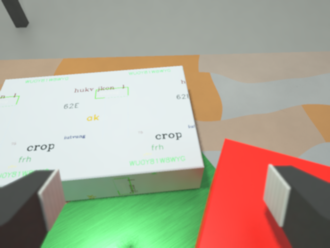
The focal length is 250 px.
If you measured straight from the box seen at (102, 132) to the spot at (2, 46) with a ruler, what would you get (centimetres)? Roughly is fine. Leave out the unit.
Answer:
170
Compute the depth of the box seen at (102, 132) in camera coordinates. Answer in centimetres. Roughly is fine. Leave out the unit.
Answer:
18
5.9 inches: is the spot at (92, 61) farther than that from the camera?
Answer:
yes
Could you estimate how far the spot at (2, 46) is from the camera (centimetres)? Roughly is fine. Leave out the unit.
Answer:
151
